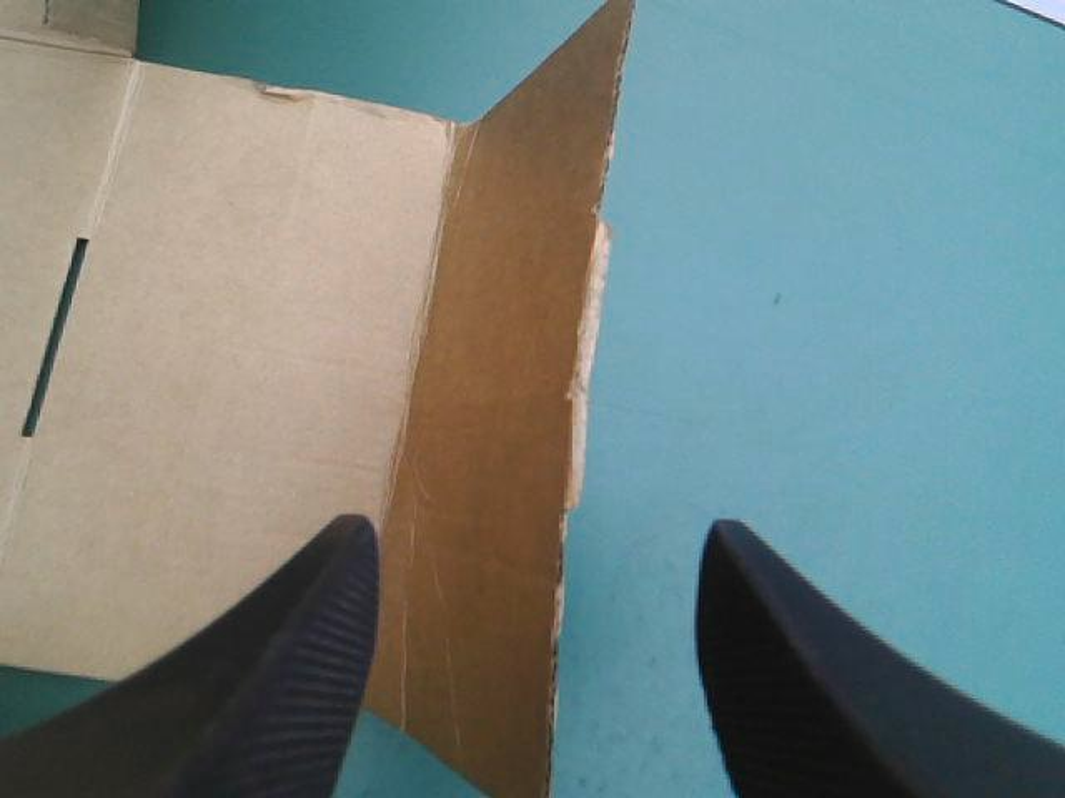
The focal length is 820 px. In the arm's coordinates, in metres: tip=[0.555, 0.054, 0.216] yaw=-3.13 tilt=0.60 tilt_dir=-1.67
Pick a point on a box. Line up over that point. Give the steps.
Box: pixel (293, 308)
Spot straight below the gripper: (499, 564)
Error right in the image ≈ -0.066 m
Error up in the image ≈ 0.075 m
Image right, in the arm's axes = (cos(yaw), sin(yaw)) = (cos(-3.13), sin(-3.13)) = (-1.000, -0.012)
Image up, in the arm's axes = (-sin(yaw), cos(yaw)) = (0.012, -1.000)
Move = error right × image right + error up × image up = -0.066 × (-1.000, -0.012) + 0.075 × (0.012, -1.000) = (0.067, -0.074) m
Target = tip + move = (0.555, 0.054) + (0.067, -0.074) = (0.622, -0.020) m
Distance to move = √(0.067² + (-0.074)²) = 0.100 m
Lined up before moving (within 0.02 m)? 0.100 ≥ 0.02, so no
